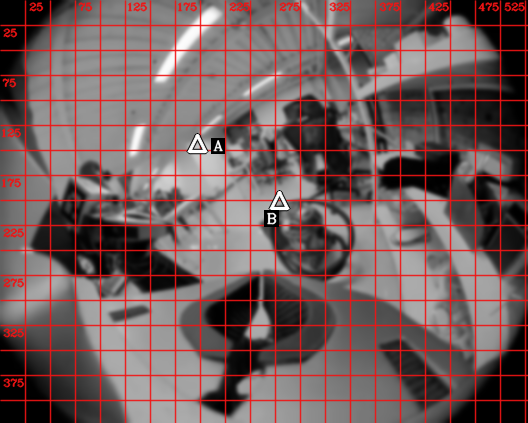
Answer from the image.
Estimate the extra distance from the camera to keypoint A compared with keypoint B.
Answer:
About 212 cm
